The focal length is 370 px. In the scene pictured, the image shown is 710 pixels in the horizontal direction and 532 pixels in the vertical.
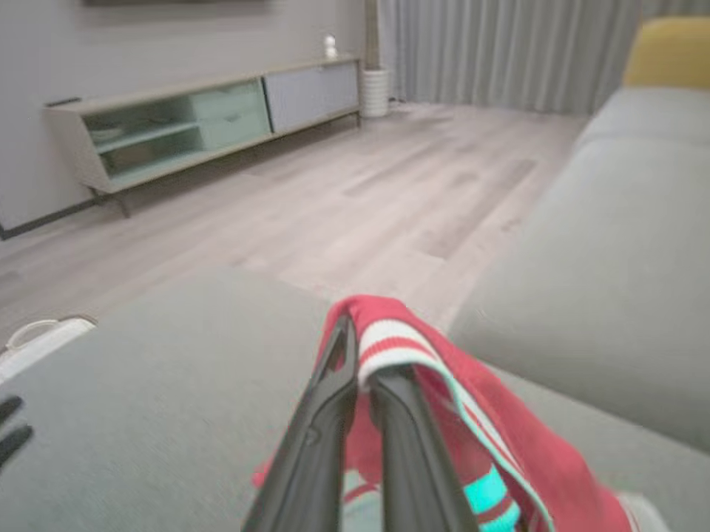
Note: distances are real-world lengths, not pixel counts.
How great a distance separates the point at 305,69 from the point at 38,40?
4.325ft

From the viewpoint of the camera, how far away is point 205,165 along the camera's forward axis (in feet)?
7.99

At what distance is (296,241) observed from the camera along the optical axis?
1.46 metres

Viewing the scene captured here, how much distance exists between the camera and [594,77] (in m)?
2.73

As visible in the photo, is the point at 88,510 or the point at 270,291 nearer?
the point at 88,510

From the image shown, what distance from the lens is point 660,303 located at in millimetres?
483

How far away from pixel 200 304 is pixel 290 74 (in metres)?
2.10

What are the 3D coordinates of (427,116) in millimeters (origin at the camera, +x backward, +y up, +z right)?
(-3109, 1233, 597)

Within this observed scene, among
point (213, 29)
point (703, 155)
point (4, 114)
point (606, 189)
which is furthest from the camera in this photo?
point (213, 29)

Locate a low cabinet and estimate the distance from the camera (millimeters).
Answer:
[196,125], 1945 millimeters

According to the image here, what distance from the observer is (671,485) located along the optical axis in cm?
28.2

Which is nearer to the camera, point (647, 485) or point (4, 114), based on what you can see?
point (647, 485)

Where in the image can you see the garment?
[477,443]

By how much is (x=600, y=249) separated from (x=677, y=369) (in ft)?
0.80

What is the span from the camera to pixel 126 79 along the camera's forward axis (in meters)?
1.91

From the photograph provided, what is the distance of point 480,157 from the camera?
2.14 metres

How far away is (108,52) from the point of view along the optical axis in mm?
1810

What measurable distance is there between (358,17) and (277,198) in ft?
6.77

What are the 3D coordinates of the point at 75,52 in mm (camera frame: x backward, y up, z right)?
(-1705, 980, -1280)
